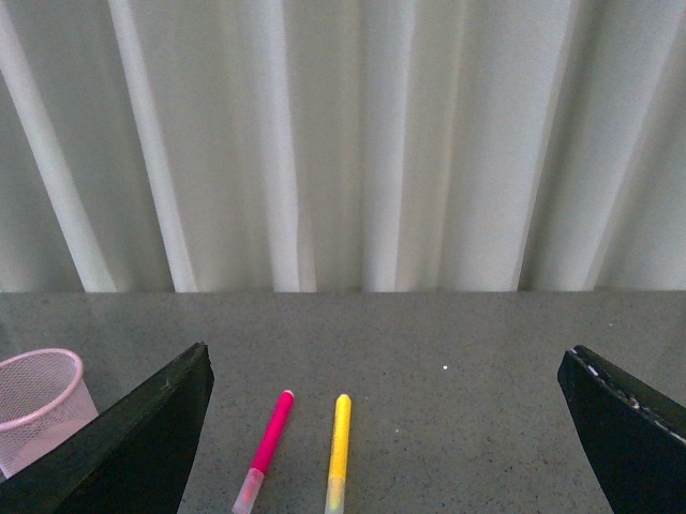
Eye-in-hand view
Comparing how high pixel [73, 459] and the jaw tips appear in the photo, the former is lower.
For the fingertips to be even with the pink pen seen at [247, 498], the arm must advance 0.133 metres.
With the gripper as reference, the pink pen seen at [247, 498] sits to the left.
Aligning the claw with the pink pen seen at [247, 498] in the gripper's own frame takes 0.090 metres to the left and 0.282 metres down.
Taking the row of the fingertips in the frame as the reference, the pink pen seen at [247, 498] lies below it.
